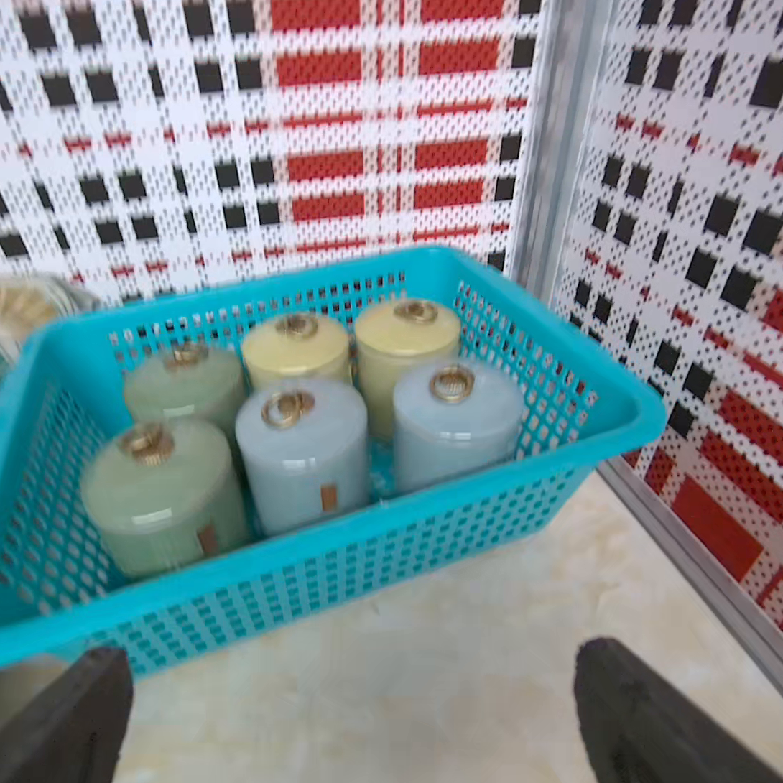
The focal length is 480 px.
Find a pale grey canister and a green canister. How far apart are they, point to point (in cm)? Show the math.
Pale grey canister: at (460, 406), depth ≈ 28.6 cm
Green canister: at (159, 484), depth ≈ 25.6 cm
Offset in the image plane ≈ 17.2 cm
Depth offset = 28.6 - 25.6 = 3.0 cm
Straight-line distance = sqrt(offset in the image plane^2 + depth offset^2) = sqrt(17.2^2 + 3.0^2) = 17.5 cm
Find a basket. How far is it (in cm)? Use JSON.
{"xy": [29, 592], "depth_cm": 23.7}
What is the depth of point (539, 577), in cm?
30.9
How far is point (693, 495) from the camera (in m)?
0.365
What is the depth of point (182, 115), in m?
0.394
